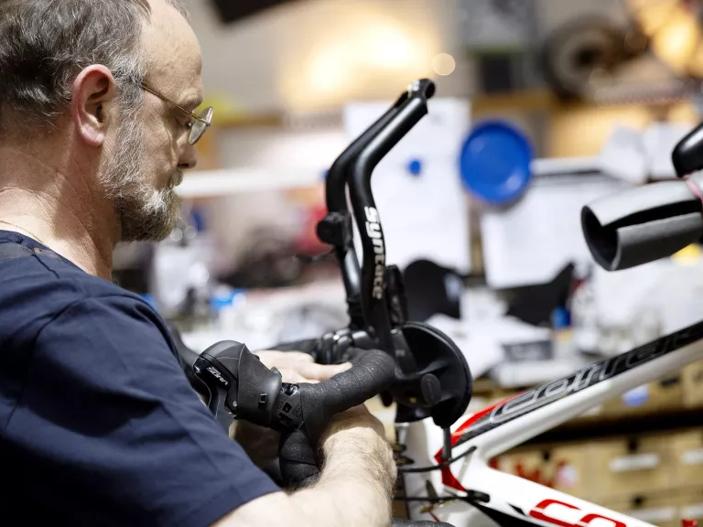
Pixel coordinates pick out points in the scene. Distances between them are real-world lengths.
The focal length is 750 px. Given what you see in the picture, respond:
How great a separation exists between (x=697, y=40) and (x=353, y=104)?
146 inches

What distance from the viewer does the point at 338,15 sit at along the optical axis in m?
5.20

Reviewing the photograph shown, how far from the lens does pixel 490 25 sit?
16.5ft

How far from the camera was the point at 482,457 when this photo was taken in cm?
117

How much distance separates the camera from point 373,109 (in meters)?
2.15

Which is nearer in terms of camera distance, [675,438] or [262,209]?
[675,438]

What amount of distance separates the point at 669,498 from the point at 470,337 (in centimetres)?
63

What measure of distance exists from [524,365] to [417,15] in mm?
3825

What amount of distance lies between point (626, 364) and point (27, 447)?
0.87 m

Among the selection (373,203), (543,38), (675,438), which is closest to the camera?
(373,203)

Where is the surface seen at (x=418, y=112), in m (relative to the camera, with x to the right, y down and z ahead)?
(0.11, -0.24, 1.17)

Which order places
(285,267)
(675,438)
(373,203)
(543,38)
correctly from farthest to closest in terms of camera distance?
(543,38) → (285,267) → (675,438) → (373,203)

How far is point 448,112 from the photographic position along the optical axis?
2.18m

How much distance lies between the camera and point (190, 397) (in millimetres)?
729

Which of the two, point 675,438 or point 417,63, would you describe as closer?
point 675,438

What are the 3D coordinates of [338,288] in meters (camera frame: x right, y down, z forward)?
(-0.04, 0.08, 2.39)

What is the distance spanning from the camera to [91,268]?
98 centimetres

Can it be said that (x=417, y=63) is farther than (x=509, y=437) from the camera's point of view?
Yes

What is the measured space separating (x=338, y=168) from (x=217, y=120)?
3774 millimetres

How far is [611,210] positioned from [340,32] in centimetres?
447

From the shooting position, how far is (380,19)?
204 inches

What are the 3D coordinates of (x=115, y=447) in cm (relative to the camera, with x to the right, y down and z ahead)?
(-21, 17, 68)

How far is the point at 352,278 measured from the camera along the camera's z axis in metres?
1.17
